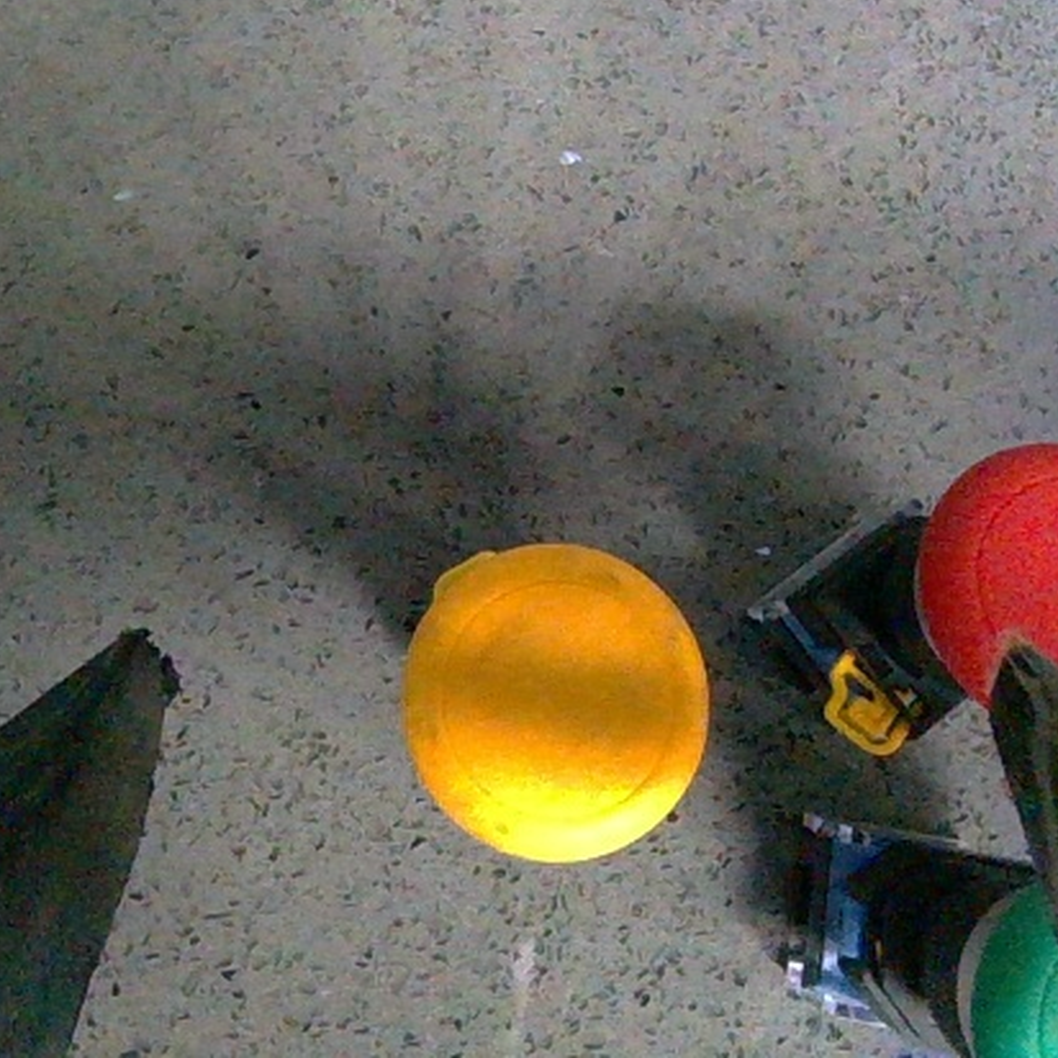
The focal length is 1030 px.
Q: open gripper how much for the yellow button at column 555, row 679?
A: Roughly 38 millimeters.
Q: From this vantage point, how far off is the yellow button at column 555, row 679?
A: Roughly 126 millimeters.
